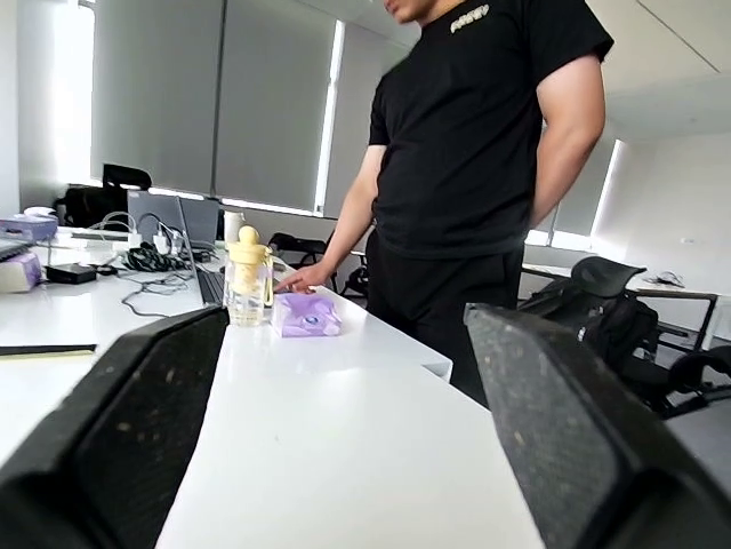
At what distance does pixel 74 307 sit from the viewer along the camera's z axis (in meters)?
0.65

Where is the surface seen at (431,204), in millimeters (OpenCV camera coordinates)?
(159, -186, 719)

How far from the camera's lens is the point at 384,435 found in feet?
1.26

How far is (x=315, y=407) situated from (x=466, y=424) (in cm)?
18.6

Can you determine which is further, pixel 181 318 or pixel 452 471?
pixel 452 471

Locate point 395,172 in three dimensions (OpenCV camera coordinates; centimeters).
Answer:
(9.3, -27.6, 78.6)

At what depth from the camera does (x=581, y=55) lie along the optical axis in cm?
57.6

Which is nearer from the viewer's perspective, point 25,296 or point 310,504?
point 310,504

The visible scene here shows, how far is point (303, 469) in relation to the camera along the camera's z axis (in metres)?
0.32

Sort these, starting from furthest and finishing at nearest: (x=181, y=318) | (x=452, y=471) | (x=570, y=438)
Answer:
(x=452, y=471)
(x=181, y=318)
(x=570, y=438)

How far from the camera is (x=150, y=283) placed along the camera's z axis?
879 millimetres

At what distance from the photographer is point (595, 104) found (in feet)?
1.94

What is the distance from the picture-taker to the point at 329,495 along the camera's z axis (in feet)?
0.95

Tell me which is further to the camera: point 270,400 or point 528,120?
point 528,120

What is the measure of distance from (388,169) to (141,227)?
97.3 cm

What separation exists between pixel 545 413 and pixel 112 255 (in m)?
1.32

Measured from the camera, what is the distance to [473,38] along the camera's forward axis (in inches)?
25.67

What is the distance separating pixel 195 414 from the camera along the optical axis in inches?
3.22

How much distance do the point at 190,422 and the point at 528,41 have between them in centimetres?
80.4

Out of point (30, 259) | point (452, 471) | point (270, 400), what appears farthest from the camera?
point (30, 259)

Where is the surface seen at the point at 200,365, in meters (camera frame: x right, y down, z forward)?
(-0.037, 0.017, 0.085)

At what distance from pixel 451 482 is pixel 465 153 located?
582 mm

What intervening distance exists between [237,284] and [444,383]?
0.40 m
